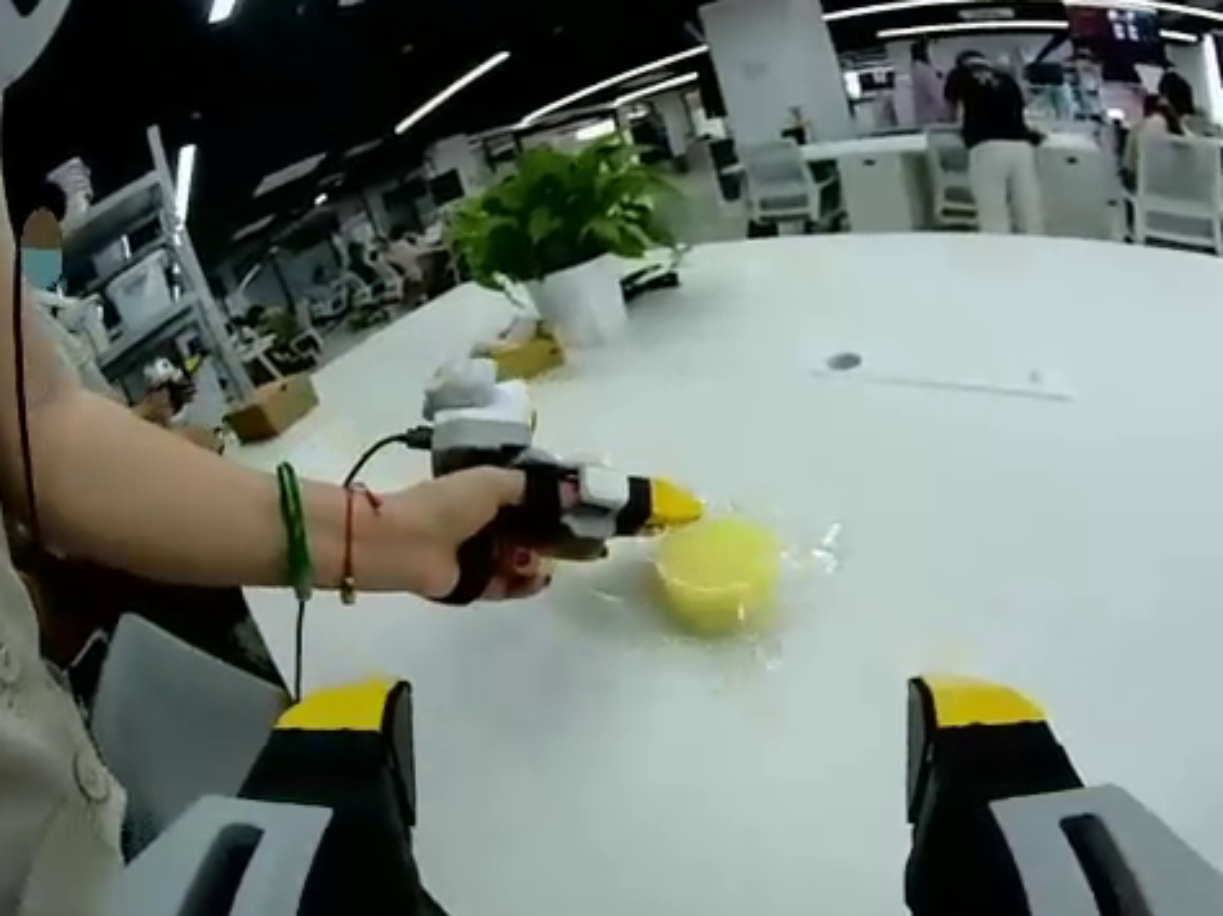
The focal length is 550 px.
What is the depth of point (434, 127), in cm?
491.5
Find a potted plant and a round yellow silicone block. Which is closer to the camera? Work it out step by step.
Potted plant: pixel (571, 212), depth ≈ 74.1 cm
Round yellow silicone block: pixel (721, 561), depth ≈ 32.7 cm
Depths: 32.7 < 74.1
Closer: round yellow silicone block
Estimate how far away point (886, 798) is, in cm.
20.5
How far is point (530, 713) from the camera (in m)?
0.31
